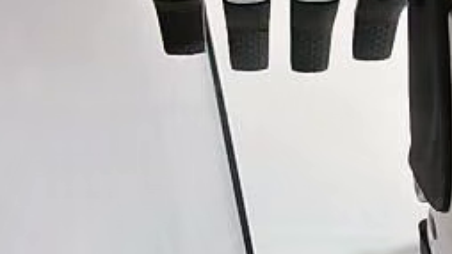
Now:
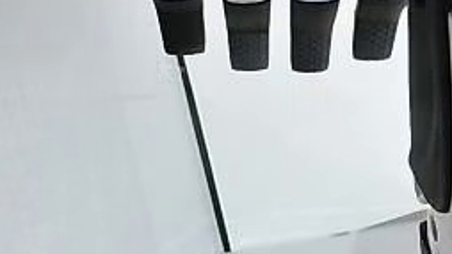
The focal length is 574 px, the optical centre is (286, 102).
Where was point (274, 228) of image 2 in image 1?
[301, 247]
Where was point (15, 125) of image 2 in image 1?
[62, 130]
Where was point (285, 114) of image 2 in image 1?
[317, 133]
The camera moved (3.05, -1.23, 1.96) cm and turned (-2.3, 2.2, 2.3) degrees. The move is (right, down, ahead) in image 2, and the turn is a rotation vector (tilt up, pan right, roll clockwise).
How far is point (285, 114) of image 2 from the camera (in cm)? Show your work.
Same point in image 1: (317, 133)
Lens distortion: small
With the camera's turn undone = (317, 133) rotated by (2.3, -2.2, -2.3) degrees = (296, 109)
Shift in x = 296 - 285 = 11 px
Pixels from centre = 296 - 286 = 10 px
Depth = (focal length · move right - pixels from centre · move ahead) / shift = (574 · 3.05 - 10 · 1.96) / 11 = (1750.7 - 19.6) / 11 = 1731.1 / 11 = 157.4 cm
